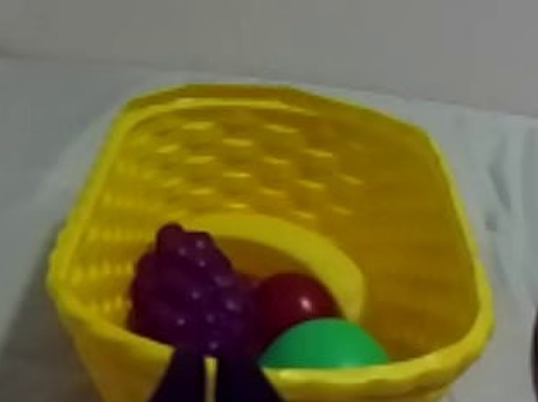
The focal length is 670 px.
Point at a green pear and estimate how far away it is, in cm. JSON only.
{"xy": [322, 346], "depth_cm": 29.9}
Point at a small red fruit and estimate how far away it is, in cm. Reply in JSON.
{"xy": [293, 301], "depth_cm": 35.0}
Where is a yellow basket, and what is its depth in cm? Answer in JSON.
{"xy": [132, 190], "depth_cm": 40.3}
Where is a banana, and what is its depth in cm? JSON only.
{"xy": [297, 247], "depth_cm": 41.0}
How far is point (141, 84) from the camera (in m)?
0.678
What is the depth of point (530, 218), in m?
0.510
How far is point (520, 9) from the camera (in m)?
0.621
